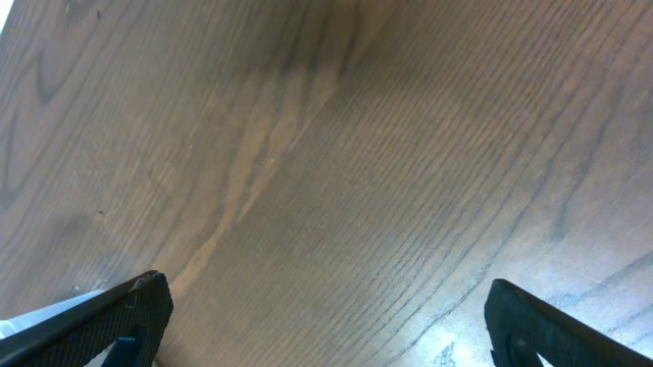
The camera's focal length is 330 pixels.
Along the viewing direction, how far away is the spot at [185, 137] in m? -> 0.29
Along the viewing direction, how far away is the spot at [350, 295] in m? -> 0.26
Along the viewing direction, how far away is the spot at [588, 86] in m? -> 0.20
Along the viewing direction, how far away is the spot at [369, 105] in m? -> 0.24
Along the viewing direction, how far away is the spot at [169, 352] in m? -> 0.32
Along the viewing direction, how far away is the spot at [629, 91] in m? -> 0.19
